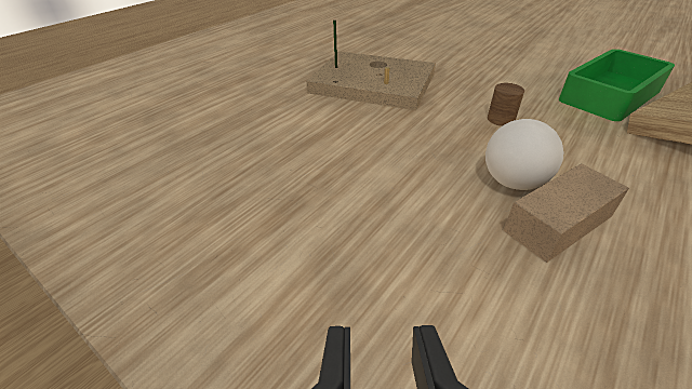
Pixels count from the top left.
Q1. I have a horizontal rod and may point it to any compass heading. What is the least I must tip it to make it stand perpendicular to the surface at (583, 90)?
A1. 0 degrees

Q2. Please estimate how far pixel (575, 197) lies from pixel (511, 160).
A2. 58 mm

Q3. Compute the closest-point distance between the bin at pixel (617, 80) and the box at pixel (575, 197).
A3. 175 mm

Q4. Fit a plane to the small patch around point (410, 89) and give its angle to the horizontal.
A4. 0 degrees

